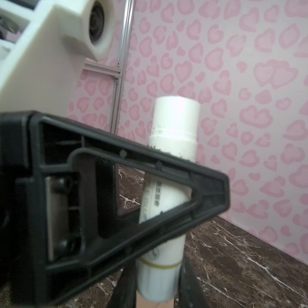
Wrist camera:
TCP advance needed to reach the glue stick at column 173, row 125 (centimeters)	1.7
